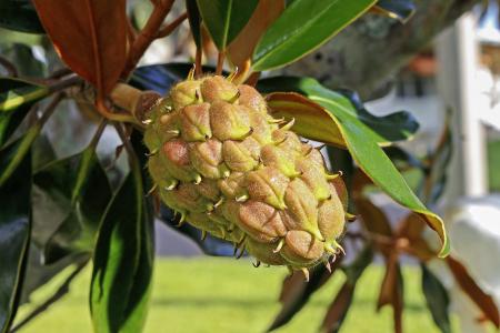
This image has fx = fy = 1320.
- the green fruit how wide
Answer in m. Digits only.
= 0.057
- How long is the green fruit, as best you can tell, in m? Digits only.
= 0.094
